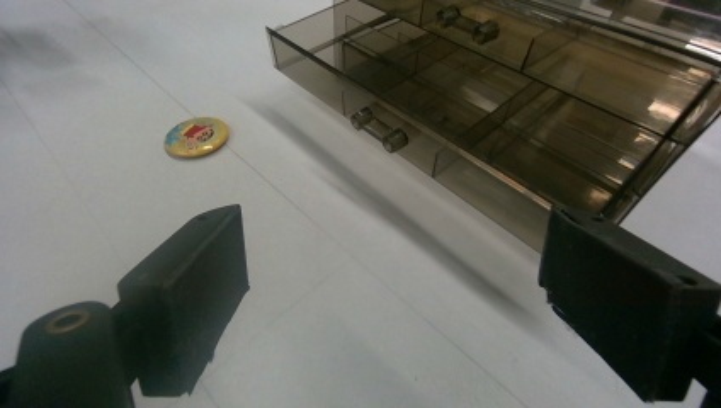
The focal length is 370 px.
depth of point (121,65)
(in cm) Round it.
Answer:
33cm
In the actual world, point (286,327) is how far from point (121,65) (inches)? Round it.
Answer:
12in
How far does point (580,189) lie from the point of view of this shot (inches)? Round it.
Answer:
8in
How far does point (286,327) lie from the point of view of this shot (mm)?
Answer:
177mm
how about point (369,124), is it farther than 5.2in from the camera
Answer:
Yes
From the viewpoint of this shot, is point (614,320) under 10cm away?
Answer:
Yes
